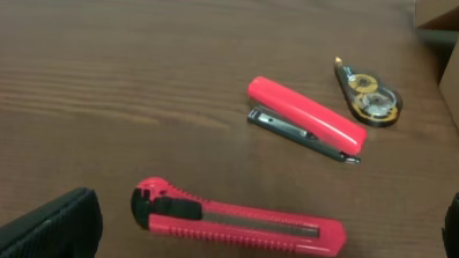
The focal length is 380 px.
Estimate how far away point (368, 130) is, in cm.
33.3
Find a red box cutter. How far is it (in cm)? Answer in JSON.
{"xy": [171, 212], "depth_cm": 24.7}
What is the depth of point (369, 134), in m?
0.329
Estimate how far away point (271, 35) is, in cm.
44.7
